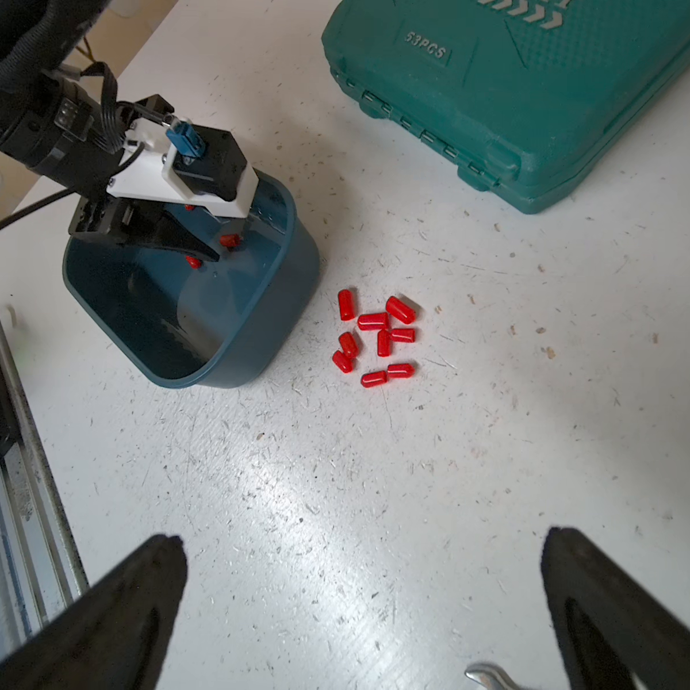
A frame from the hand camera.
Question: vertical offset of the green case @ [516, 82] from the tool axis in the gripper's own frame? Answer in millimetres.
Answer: Should be 114 mm up.

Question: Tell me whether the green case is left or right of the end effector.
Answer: right

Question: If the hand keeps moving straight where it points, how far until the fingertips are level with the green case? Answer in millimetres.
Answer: 222 mm forward.

